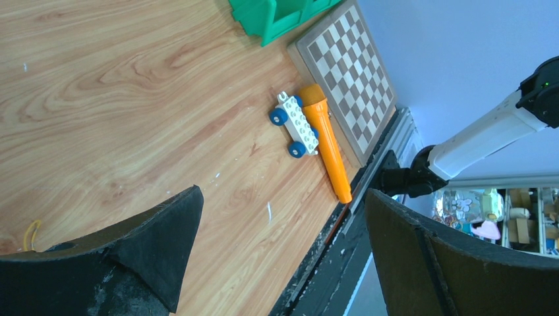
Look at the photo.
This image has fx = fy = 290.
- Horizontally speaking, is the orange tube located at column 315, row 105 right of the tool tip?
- Yes
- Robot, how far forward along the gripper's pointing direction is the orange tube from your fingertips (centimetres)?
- Roughly 29.5 cm ahead of the tips.
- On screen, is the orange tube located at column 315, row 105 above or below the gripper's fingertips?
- The orange tube located at column 315, row 105 appears above the gripper's fingertips in the camera image.
